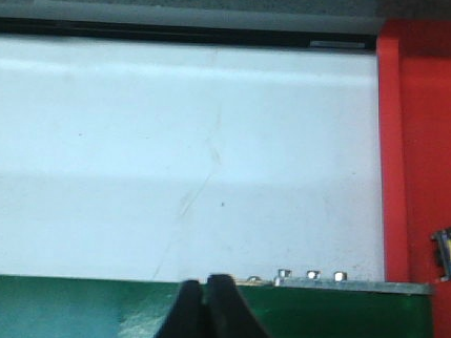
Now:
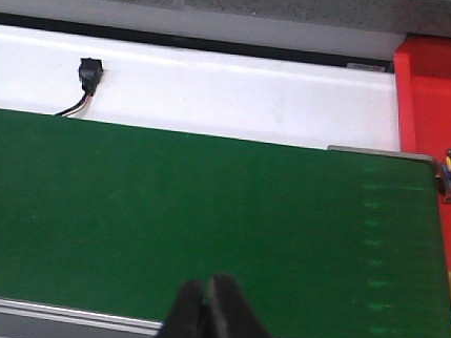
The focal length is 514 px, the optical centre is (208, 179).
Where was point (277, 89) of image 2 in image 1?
[210, 102]
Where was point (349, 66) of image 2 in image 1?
[313, 46]
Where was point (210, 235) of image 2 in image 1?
out of view
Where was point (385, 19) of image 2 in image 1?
[361, 5]
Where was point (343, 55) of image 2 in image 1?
[304, 31]
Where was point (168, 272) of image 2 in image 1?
out of view
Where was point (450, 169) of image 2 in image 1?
out of view
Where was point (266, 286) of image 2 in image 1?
out of view
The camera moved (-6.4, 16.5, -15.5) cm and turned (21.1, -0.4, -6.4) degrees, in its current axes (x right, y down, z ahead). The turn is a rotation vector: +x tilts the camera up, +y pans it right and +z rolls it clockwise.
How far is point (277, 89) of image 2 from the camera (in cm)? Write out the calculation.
Match in image 1: (210, 102)
Lens distortion: small
Without the rotation = (210, 102) rotated by (-21.1, 0.4, 6.4) degrees = (212, 294)
Shift in y = 294 - 89 = 205 px
Pixels from centre = 294 - 179 = 115 px
Depth = (focal length · move down - pixels from centre · move ahead) / shift = (514 · 16.5 - 115 · (-15.5)) / 205 = (8481 - (-1782.5)) / 205 = 10263.5 / 205 = 50.1 cm
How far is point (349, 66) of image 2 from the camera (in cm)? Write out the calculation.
Match in image 1: (313, 46)
Lens distortion: small
Without the rotation = (313, 46) rotated by (-21.1, 0.4, 6.4) degrees = (318, 250)
Shift in y = 250 - 66 = 184 px
Pixels from centre = 250 - 179 = 71 px
Depth = (focal length · move down - pixels from centre · move ahead) / shift = (514 · 16.5 - 71 · (-15.5)) / 184 = (8481 - (-1100.5)) / 184 = 9581.5 / 184 = 52.1 cm
